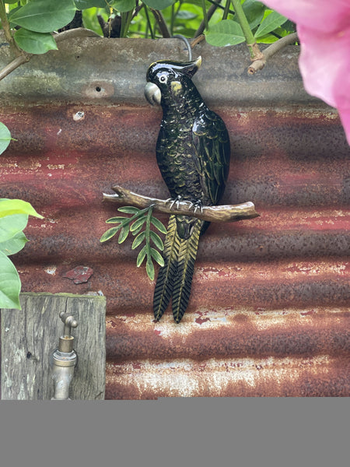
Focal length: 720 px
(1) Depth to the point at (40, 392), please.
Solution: The distance between the lens and the point at (40, 392) is 1.069 m.
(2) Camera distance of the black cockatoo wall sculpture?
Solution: The black cockatoo wall sculpture has a depth from the camera of 1.110 m.
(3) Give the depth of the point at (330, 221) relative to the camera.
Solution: Judging by eye, the point at (330, 221) is 1.139 m from the camera.
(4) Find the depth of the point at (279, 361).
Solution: The distance from the camera to the point at (279, 361) is 1.133 m.
